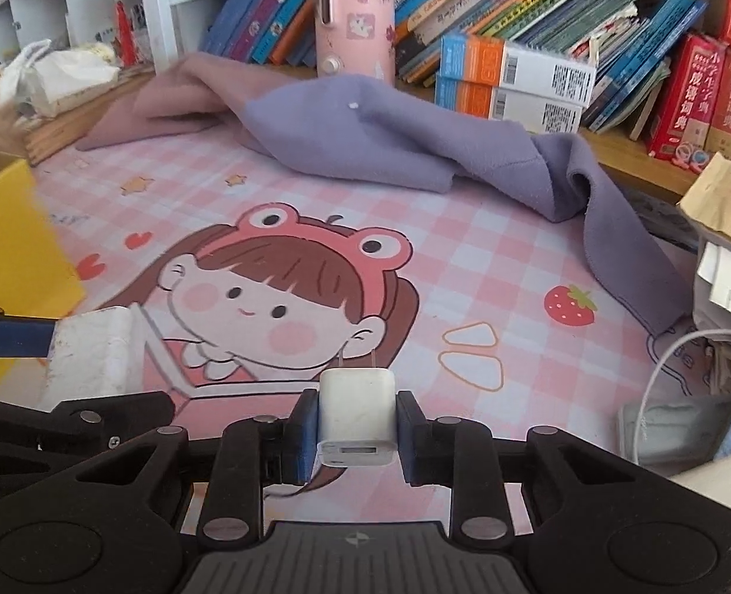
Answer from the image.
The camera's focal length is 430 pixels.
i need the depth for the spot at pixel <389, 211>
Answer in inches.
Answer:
approx. 13.7 inches
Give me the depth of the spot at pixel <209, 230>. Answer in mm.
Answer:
approx. 333 millimeters
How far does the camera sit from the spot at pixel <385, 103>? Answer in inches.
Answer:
approx. 13.9 inches
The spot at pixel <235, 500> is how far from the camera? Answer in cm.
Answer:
approx. 6.3 centimeters
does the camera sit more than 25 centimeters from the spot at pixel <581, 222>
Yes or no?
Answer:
yes
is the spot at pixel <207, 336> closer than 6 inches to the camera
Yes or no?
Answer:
no
